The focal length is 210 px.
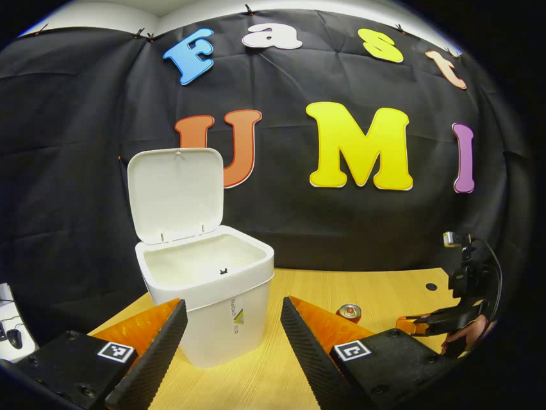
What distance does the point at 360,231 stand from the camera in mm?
609

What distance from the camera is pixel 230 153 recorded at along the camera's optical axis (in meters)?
0.63

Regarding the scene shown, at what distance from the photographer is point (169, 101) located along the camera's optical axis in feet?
2.03

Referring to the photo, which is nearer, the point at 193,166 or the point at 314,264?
the point at 193,166

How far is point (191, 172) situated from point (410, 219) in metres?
0.64

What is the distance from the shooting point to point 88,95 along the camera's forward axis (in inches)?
17.08

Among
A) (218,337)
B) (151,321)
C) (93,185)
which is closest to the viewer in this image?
(151,321)

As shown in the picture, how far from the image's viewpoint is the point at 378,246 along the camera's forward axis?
0.61 m

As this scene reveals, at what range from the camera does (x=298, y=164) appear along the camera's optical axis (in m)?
0.60

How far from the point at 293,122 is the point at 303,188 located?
0.23 meters

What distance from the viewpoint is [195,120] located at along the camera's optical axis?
0.62 metres

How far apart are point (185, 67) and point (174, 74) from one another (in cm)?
6.1

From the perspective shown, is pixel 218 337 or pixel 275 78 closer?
pixel 218 337

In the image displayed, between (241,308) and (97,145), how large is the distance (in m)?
0.80

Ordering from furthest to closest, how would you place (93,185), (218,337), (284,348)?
(93,185)
(284,348)
(218,337)

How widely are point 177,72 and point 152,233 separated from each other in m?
0.75

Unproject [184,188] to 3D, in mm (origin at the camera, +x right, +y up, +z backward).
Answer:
(-162, 36, -355)

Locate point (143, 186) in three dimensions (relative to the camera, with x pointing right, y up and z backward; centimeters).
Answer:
(-21.6, 4.0, -29.7)

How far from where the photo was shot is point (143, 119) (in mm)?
609

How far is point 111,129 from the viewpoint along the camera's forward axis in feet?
1.87

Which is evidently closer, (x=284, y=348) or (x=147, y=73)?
(x=284, y=348)

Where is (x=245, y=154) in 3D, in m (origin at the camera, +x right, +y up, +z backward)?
(-0.083, 0.179, -0.623)

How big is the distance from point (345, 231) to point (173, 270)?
505 millimetres
